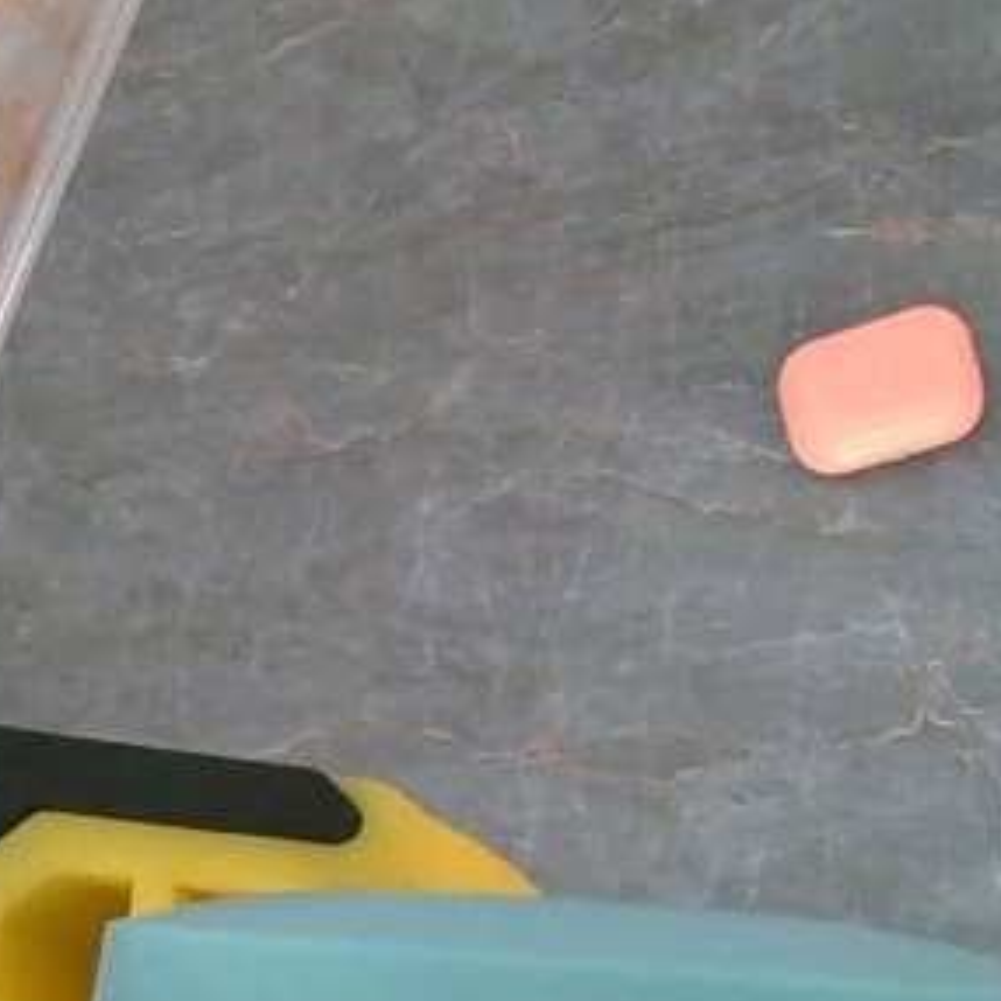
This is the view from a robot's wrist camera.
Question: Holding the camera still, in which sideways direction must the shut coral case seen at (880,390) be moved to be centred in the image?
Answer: left

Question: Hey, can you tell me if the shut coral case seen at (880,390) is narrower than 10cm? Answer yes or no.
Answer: Yes.

